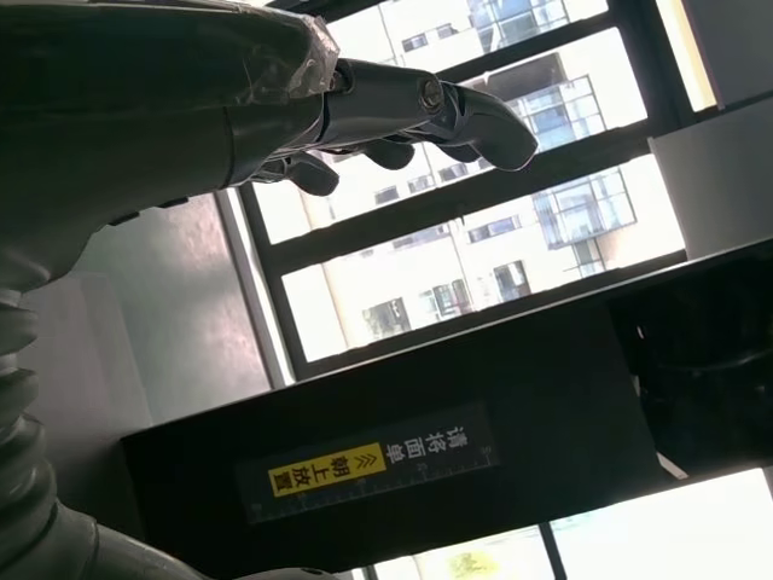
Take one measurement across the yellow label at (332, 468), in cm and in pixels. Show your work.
Actual size ≈ 8.3 cm
Opposite edges: (270, 485), (383, 456)
Size in the image = √((383 − 270)² + (485 − 456)²) = 117 px
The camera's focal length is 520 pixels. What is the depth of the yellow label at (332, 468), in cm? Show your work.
Distance from the camera = focal length × actual size / size in the image = 520 × 8.3 / 117 = 36.9 cm
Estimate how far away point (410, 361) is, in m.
0.354
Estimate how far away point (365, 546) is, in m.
0.353
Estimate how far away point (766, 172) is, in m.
1.522
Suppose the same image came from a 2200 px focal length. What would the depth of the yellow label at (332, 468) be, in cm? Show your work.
Distance from the camera = focal length × actual size / size in the image = 2200 × 8.3 / 117 = 156.1 cm
